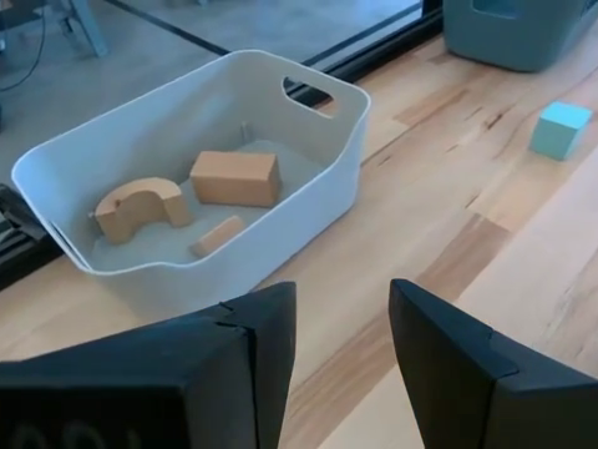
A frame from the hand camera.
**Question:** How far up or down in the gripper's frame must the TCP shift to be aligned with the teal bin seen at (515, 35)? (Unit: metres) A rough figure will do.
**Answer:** Up: 0.10 m.

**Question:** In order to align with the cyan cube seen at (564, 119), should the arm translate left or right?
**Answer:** Right.

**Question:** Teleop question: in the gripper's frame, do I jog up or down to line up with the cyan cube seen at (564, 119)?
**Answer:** Up.

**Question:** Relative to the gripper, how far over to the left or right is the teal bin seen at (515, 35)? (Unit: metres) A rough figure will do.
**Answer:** Right: 0.19 m.

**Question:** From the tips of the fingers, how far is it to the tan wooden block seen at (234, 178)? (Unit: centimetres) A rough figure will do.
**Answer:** 20 cm.

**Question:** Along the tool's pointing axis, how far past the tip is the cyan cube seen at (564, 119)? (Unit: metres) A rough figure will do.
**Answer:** 0.22 m.

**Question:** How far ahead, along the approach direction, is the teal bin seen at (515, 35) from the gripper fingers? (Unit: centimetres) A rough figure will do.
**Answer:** 33 cm.

